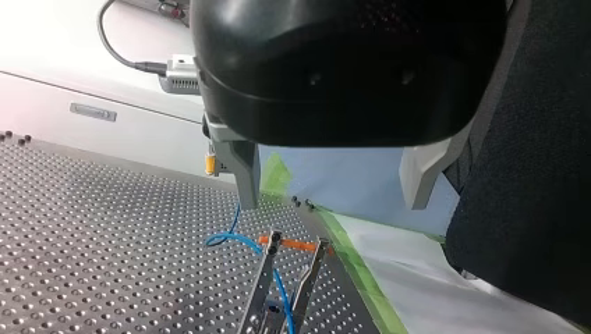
What's the 3D distance point (81, 135) to the forked clip at (262, 279) (centimetres)? Return JSON. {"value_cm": 113.9}
Need depth of point (81, 135) from the camera. [centimetres] Return JSON. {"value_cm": 117.5}
What depth would a depth sensor at the camera report for the forked clip at (262, 279) (centimetres)? Return JSON. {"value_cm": 21.3}
What is the depth value of point (56, 191) (centimetres)? Return JSON. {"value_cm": 57.5}
Is point (155, 283) located more distant from the camera compared to point (474, 142)? Return JSON. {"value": false}
